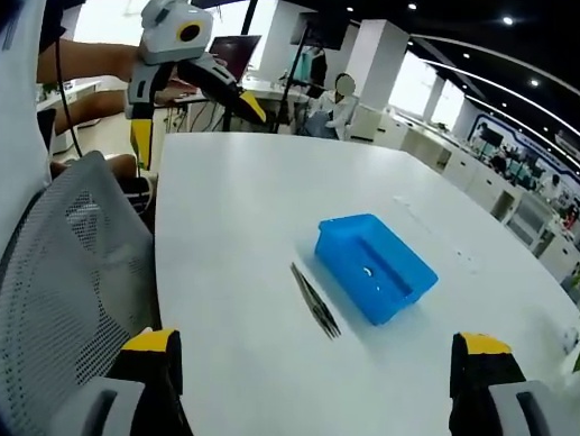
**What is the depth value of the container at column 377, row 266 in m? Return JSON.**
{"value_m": 0.365}

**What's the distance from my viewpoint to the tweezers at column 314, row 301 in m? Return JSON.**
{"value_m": 0.292}

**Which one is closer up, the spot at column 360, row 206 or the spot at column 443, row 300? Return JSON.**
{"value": "spot at column 443, row 300"}

